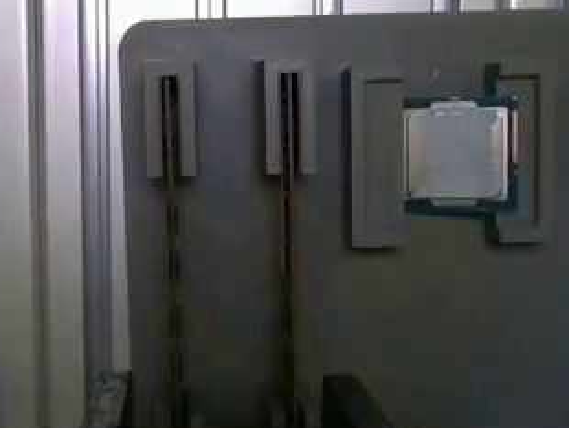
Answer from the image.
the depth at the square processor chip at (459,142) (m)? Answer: Maybe 0.228m.
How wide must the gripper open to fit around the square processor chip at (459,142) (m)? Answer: The square processor chip at (459,142): about 0.033m.
